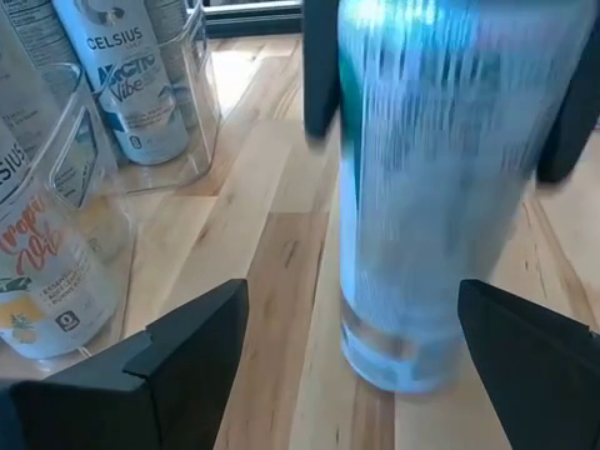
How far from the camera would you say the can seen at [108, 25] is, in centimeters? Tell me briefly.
Estimated at 26.8 centimetres.
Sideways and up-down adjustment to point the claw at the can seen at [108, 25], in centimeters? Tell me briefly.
Move the gripper 15.4 centimetres to the left and 9.2 centimetres up.
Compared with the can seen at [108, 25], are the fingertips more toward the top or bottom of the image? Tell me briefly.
The fingertips are nearer the bottom of the image than the can seen at [108, 25].
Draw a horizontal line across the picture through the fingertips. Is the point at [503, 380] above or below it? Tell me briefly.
In the picture, the point at [503, 380] is below the fingertips.
